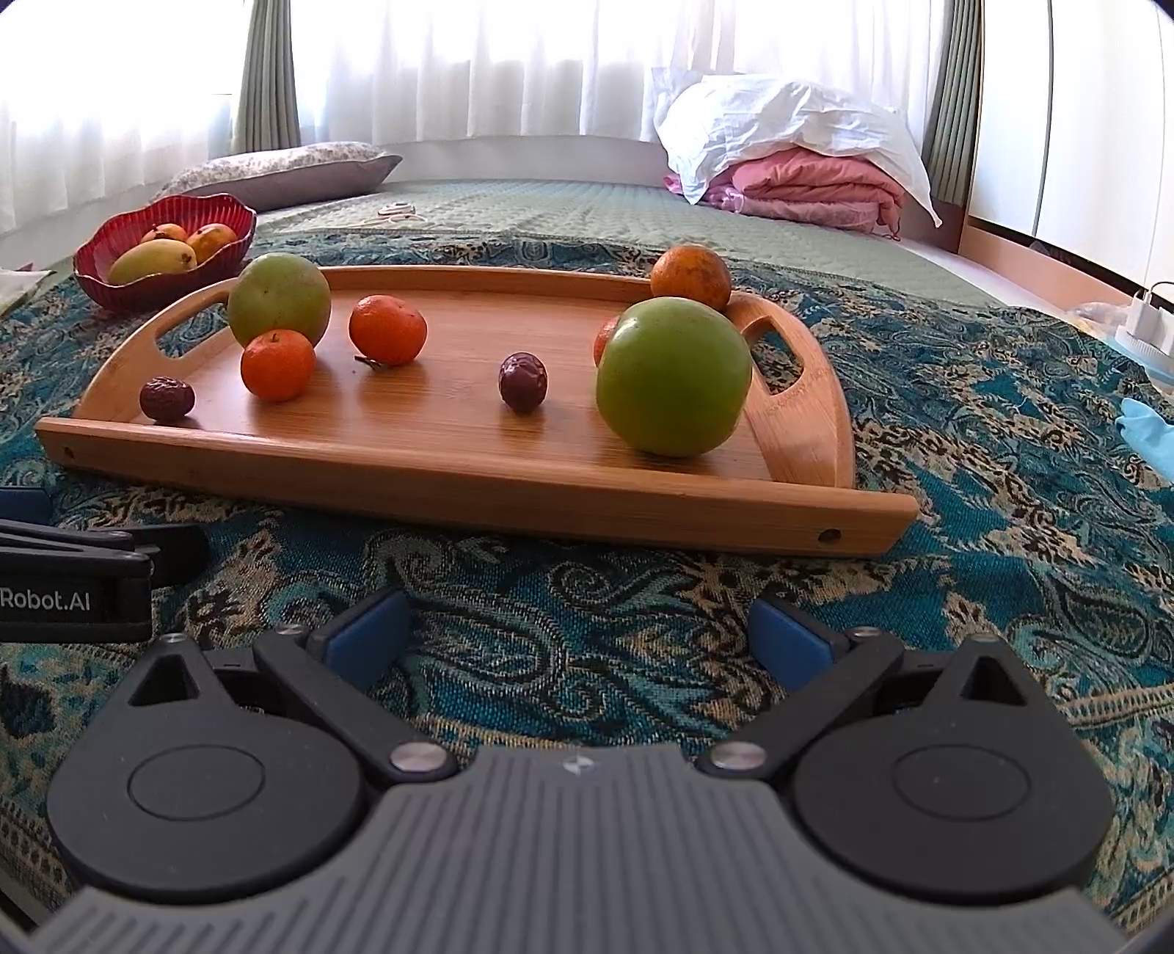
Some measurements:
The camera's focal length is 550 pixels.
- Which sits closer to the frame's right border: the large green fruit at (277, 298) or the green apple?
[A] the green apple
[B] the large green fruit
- [A] the green apple
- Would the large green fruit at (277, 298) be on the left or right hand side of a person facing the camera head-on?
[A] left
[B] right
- [B] right
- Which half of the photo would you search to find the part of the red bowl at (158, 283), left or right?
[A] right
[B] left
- [B] left
